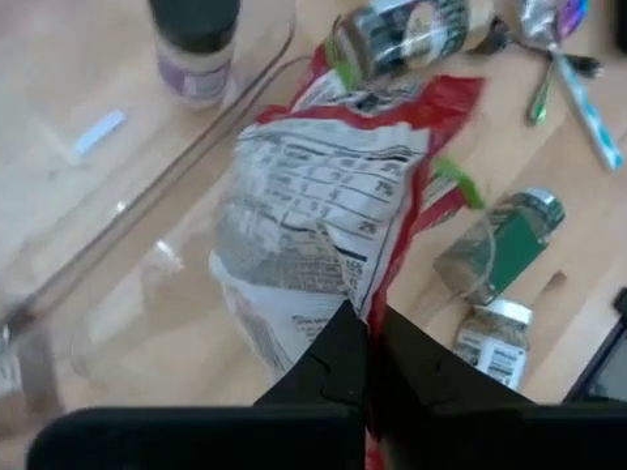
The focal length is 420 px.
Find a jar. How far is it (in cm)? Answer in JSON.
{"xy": [195, 24], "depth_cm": 19.7}
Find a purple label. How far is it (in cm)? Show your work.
Pixel: (199, 85)
Opposite edges: (161, 74), (225, 81)
Size in pixels = √((225 - 161)² + (81 - 74)²) = 64 px
Real size ≈ 3.7 cm
Depth = focal length · real size / size in pixels = 420 · 3.7 / 64 = 24.3 cm
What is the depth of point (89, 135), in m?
0.287
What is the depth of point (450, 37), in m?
0.311
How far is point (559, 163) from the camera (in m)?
0.401
